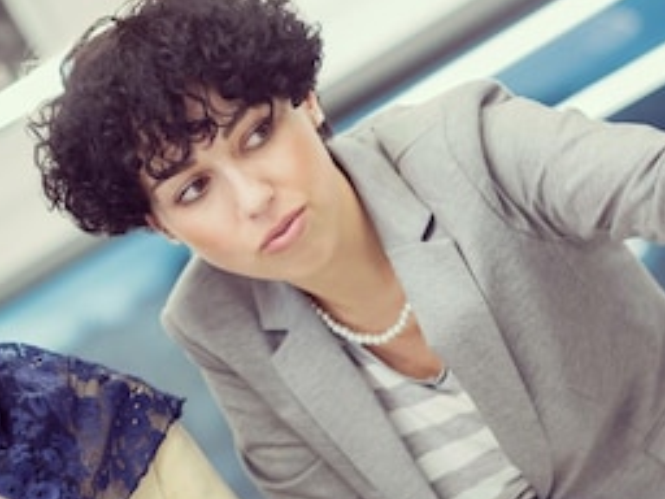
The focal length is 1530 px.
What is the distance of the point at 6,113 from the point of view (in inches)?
118

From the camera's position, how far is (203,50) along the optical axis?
153 cm

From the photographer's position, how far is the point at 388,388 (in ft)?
5.57

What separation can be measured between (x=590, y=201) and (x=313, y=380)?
421mm

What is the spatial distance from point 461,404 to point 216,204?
0.37 meters

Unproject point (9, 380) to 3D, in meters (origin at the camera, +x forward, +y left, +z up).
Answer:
(1.59, 0.33, -0.14)

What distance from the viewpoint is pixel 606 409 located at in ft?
5.30

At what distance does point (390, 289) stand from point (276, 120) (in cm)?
25

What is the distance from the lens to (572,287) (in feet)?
5.29

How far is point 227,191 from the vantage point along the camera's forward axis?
153cm

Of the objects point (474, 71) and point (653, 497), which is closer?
point (653, 497)

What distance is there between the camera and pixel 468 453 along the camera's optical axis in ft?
5.47

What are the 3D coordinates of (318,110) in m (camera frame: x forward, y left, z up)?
(1.71, 0.02, 0.15)

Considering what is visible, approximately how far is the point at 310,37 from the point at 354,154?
0.44ft

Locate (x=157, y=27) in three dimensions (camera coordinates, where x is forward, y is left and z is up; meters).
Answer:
(1.57, 0.18, 0.22)

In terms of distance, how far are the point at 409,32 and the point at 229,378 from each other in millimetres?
1465

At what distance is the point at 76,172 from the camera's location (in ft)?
5.31

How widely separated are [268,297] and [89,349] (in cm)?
156

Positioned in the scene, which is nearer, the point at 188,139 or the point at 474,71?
the point at 188,139

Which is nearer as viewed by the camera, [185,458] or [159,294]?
[185,458]

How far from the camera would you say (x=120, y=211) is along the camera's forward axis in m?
1.63
